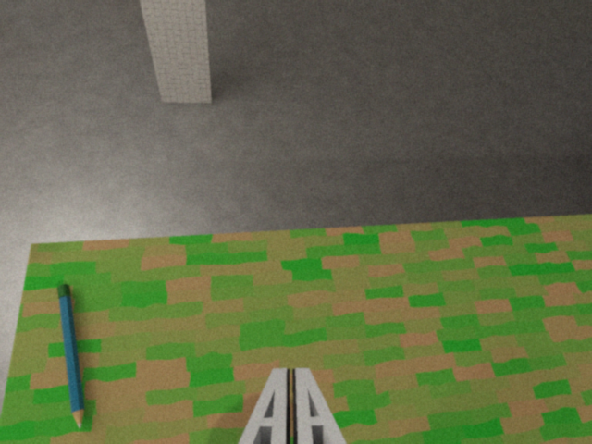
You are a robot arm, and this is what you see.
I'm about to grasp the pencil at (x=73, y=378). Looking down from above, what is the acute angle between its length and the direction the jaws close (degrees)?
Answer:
72
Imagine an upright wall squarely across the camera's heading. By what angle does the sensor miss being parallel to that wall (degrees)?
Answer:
62
